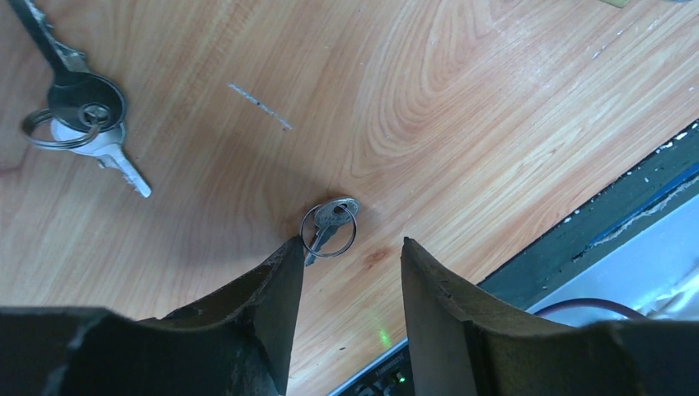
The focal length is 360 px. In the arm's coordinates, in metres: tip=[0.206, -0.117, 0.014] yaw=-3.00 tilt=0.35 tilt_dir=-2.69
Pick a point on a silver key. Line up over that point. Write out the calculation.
Silver key: pixel (103, 148)
Where the gripper would land: (346, 228)
Gap right in the image ≈ -0.068 m
Gap up in the image ≈ 0.061 m
Image right, in the arm's axes = (cos(yaw), sin(yaw)) = (cos(-3.00), sin(-3.00)) = (-0.990, -0.141)
Image up, in the arm's axes = (-sin(yaw), cos(yaw)) = (0.141, -0.990)
Move = gap right × image right + gap up × image up = -0.068 × (-0.990, -0.141) + 0.061 × (0.141, -0.990) = (0.076, -0.051) m
Goal = tip + move = (0.206, -0.117) + (0.076, -0.051) = (0.282, -0.168) m
Distance to move = √(0.076² + (-0.051)²) = 0.092 m
Lined up before the move (within 0.02 m)? 0.092 ≥ 0.02, so no
